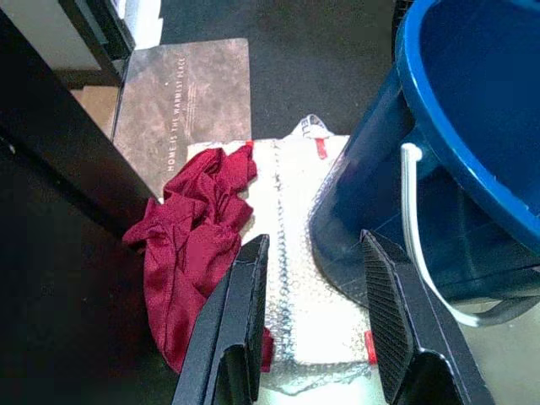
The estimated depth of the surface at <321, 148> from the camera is 61.6 centimeters.
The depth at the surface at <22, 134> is 26.2 centimeters.
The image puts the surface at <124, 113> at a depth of 97.6 centimeters.
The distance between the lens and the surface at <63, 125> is 31.8 centimeters.
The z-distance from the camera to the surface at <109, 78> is 102.3 centimeters.
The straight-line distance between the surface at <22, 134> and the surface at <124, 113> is 77.9 centimeters.
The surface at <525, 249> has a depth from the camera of 21.3 centimeters.
